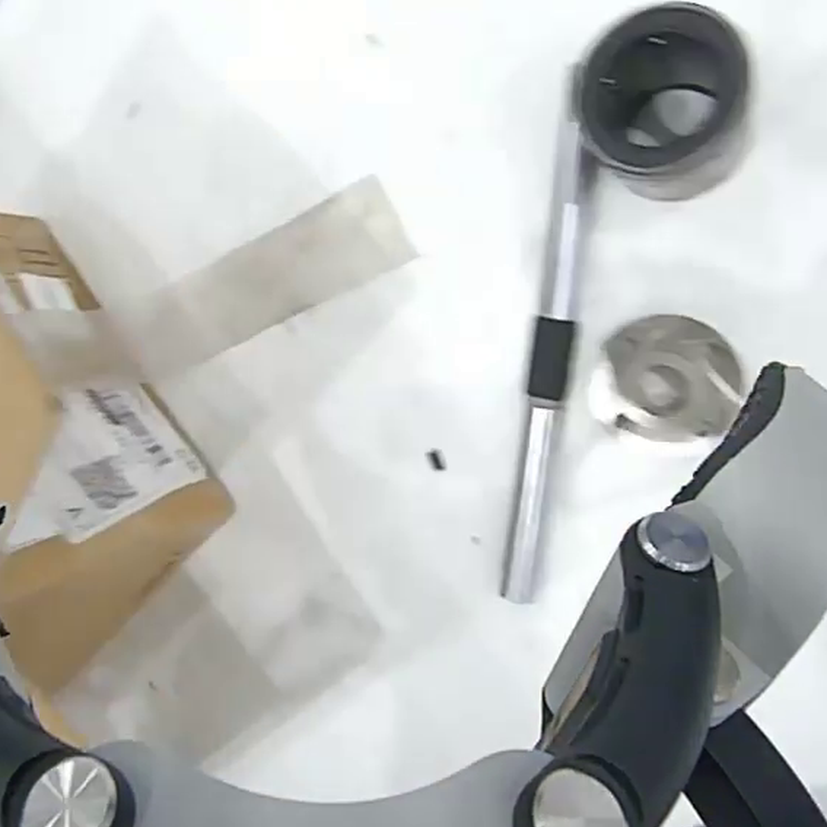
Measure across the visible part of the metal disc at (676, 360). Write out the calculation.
Physical size ~ 4.8 cm
Edge pixels: (651, 439), (691, 318)
Size in the image = sqrt((691 - 651)**2 + (439 - 318)**2) = 127 px
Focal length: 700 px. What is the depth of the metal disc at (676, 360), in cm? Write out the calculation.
Distance = focal length * physical size / size in the image = 700 * 4.8 / 127 = 26.5 cm
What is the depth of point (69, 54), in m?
0.453
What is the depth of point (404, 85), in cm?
32.9
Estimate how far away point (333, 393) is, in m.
0.360
